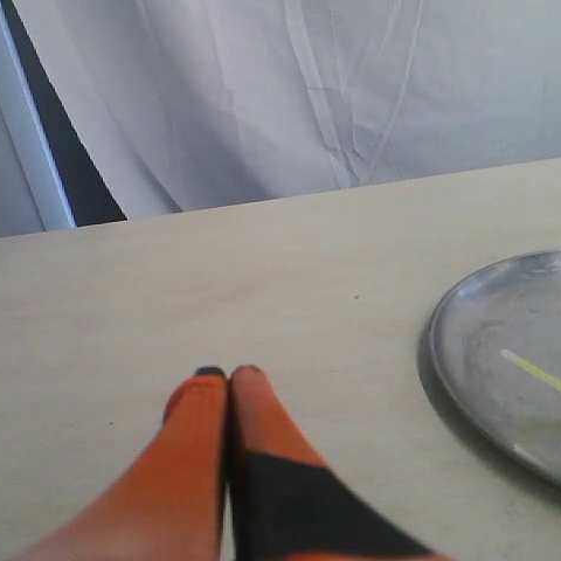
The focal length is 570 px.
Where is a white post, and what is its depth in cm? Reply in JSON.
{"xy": [18, 130], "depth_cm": 91.6}
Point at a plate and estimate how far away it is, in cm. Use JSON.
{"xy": [461, 374], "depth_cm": 37.0}
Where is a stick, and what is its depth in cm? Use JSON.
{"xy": [548, 381], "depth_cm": 36.0}
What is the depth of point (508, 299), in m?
0.436
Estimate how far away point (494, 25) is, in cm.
73.8
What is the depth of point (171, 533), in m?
0.063
